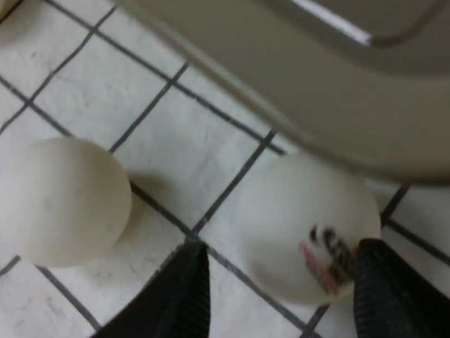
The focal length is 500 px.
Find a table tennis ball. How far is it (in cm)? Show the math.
Location: (61, 209)
Edges: (62, 138), (62, 266)
Size in pixels = 266 - 138 = 128 px
True size: about 3.8 cm
Depth = focal length * true size / size in pixels = 500 * 3.8 / 128 = 14.8 cm
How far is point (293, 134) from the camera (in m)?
0.072
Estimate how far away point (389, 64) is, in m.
0.179
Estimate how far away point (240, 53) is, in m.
0.079
